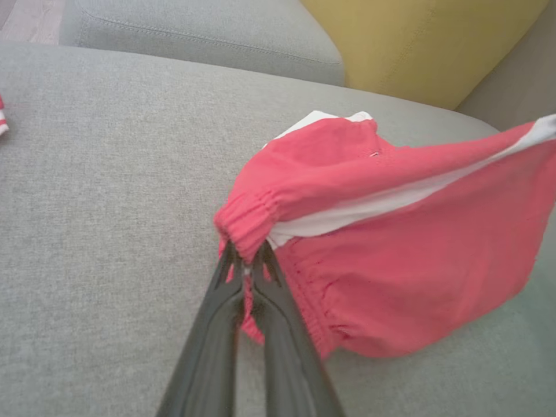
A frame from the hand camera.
Find the distance between the yellow cushion located at (420,40) and the camera. Tell me briefly.
=> Roughly 59.1 cm from the viewpoint.
Checking: how far is point (414,178) from the yellow cushion located at (420,40)? Tell me briefly.
=> Around 58.4 cm, point to point.
Is point (484,191) further away from the camera than point (485,41)? Answer yes or no.
=> no
What's nearer the camera in this picture, point (386,126) or point (282,311)? Answer in a sentence.
=> Point (282,311) is closer.
Please tell me the depth of point (414,178) as seen from the camera. Answer in a sentence.
=> It's roughly 14.8 cm from the lens.
Between point (520,67) and point (204,119), what's closest to the camera? Answer in a sentence.
=> It's point (204,119).
If you measured straight from point (485,41) to point (386,126) with a ruler, what would you get? Tell me briefly.
=> Estimated: 43.9 cm.
What's the distance between point (204,119) and point (484,191)? Answer in a sentence.
=> I'd say 22.7 cm.
